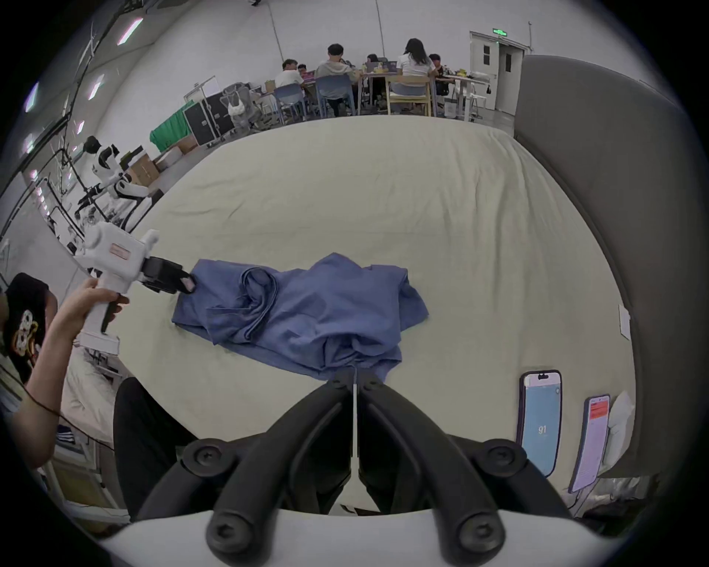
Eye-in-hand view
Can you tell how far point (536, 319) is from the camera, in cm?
I'd say 24.9 centimetres.
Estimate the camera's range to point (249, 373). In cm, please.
It's 26.5 centimetres away.
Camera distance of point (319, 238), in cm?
Its depth is about 39.6 centimetres.
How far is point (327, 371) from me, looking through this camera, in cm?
Depth: 25.6 centimetres.
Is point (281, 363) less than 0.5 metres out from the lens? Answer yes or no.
Yes.
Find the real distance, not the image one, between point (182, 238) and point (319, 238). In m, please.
Roughly 0.478 metres.
